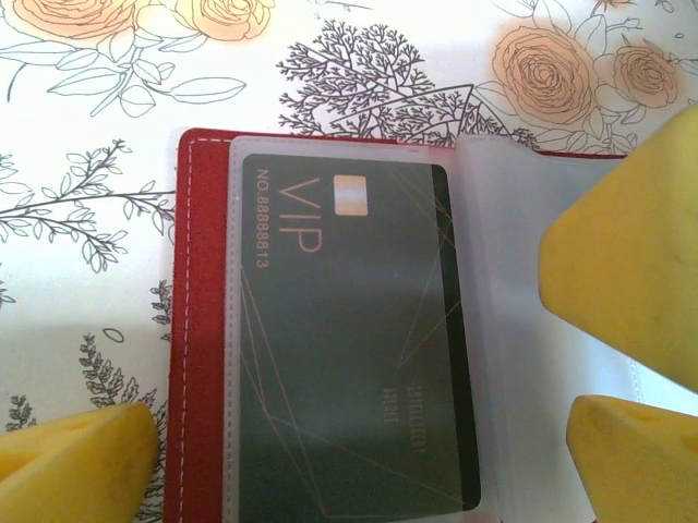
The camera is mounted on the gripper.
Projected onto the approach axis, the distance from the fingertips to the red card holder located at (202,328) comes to 11 millimeters.
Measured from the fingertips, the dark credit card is 18 millimeters away.
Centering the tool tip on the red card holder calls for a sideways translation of 36 millimeters left.
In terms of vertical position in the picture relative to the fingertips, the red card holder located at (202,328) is further up.
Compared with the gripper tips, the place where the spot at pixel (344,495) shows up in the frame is lower.
